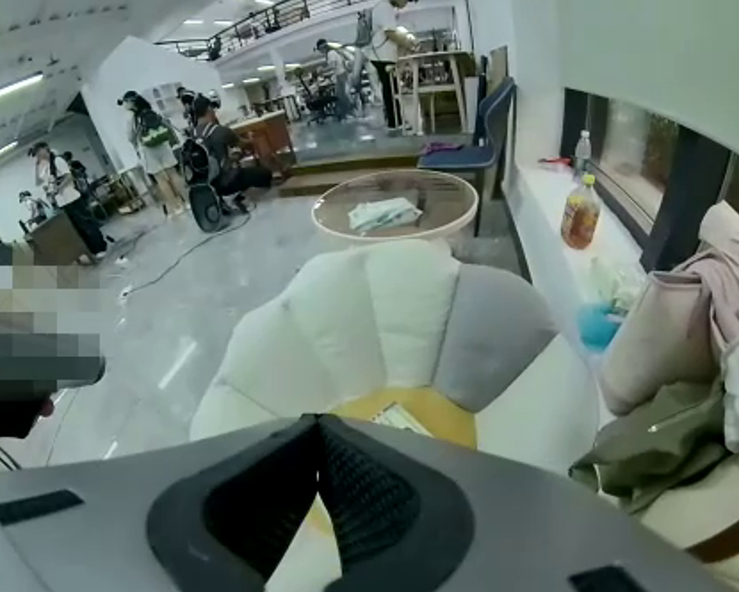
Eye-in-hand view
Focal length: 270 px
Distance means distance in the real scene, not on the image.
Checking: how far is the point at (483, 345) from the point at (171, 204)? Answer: around 317 cm
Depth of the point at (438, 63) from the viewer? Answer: around 194 cm
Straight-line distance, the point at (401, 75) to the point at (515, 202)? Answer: around 182 cm
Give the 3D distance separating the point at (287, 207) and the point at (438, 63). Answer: around 190 cm
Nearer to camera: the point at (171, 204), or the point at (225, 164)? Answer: the point at (225, 164)
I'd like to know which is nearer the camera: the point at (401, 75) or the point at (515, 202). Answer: the point at (515, 202)
